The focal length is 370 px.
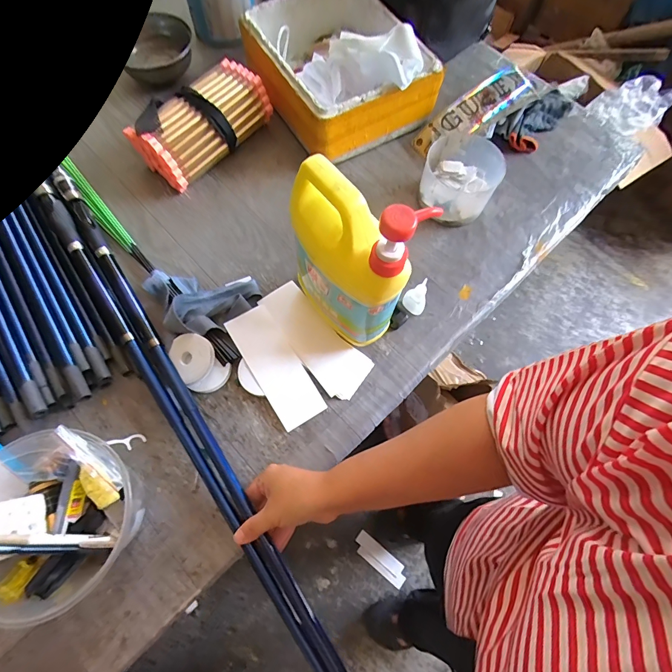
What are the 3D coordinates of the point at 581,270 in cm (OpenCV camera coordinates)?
(104.8, -27.7, 158.4)

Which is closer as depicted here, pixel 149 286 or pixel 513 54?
pixel 149 286

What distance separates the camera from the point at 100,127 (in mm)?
646

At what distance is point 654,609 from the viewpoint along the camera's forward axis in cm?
16.1

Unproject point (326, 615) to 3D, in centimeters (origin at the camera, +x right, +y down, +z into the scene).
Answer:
(-3.0, 81.3, 107.4)

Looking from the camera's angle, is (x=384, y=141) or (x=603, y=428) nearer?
(x=603, y=428)

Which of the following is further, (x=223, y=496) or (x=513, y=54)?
(x=513, y=54)

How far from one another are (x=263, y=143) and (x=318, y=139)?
12.2 centimetres

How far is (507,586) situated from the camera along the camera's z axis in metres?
0.332

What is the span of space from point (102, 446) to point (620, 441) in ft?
1.454

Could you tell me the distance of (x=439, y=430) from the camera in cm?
36.1

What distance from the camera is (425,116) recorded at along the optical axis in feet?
2.202

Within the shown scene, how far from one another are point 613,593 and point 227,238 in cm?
57.2

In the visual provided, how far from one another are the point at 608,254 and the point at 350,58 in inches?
62.37

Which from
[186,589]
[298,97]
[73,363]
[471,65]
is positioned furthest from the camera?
[471,65]

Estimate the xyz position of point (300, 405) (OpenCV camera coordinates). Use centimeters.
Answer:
(-4.7, 9.1, 48.5)

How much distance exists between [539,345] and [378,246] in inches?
53.11

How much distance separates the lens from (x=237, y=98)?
60.7 centimetres

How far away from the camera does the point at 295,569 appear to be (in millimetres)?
1104

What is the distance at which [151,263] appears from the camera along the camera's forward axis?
1.809 ft

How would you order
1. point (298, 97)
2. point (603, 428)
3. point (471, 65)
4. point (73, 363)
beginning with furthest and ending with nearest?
point (471, 65) → point (298, 97) → point (73, 363) → point (603, 428)

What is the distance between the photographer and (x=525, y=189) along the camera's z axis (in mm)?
632

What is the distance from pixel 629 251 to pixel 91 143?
2.015 m
